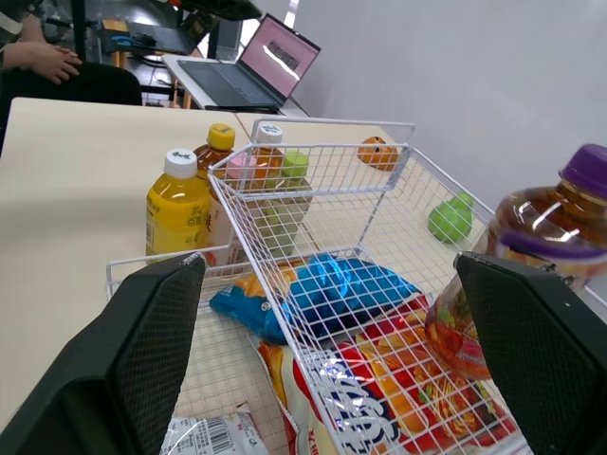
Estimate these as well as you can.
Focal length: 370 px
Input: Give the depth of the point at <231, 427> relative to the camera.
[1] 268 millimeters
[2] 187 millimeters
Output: 1
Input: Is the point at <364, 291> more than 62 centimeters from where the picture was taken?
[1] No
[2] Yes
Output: 1
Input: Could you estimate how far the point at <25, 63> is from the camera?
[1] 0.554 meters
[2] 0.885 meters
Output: 2
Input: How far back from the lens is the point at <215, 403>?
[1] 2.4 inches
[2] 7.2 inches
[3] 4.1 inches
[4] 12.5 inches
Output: 4
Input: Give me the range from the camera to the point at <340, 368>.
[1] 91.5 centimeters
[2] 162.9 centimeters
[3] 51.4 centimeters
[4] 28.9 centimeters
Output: 4
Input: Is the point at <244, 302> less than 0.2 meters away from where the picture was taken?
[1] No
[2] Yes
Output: 1
